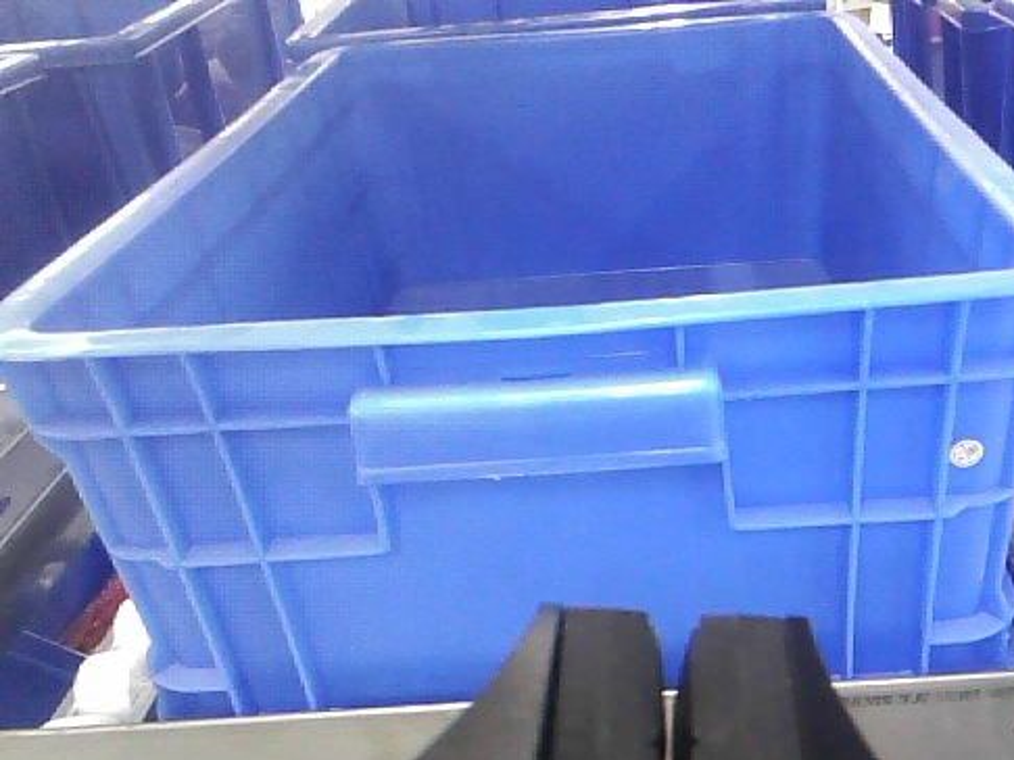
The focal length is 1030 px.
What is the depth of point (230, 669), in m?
0.349
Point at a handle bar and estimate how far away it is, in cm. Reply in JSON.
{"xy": [539, 429], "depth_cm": 28.7}
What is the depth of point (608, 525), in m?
0.321
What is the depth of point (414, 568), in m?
0.329
